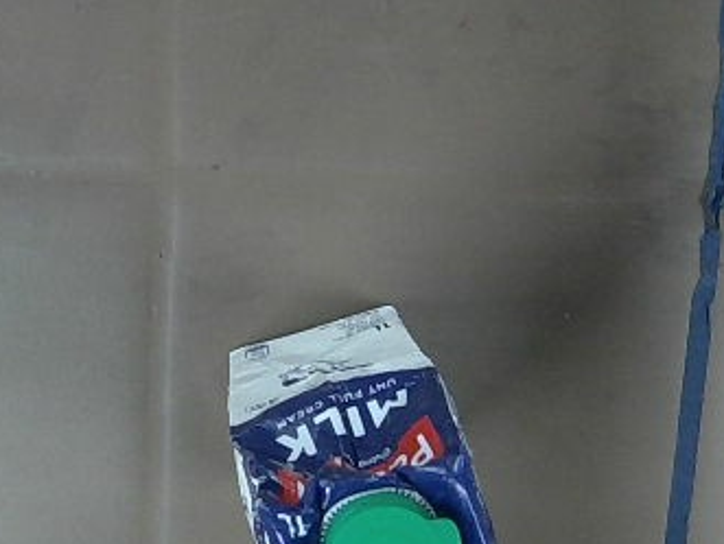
Which of pixel <534, 252> and pixel <265, 505> is at the greater distance from the camera? Pixel <534, 252>.
Distance between pixel <666, 75> and pixel <534, 252> please
(in cm) 9.2 cm.
If I'm looking through this camera, how far away is pixel <86, 433>? (in cm) 43.7 cm.
Quick one: depth of pixel <541, 143>? (in cm) 44.5 cm.
i need the depth for pixel <27, 531>
(in cm) 43.9 cm.
If I'm looking through this camera, how far away is pixel <666, 75>? (in cm) 44.8 cm.
Pixel <442, 110>: more than 27 cm from the lens or not? Yes or no? Yes.
How distant is pixel <27, 531> from pixel <86, 433>? (in cm) 5.3 cm.
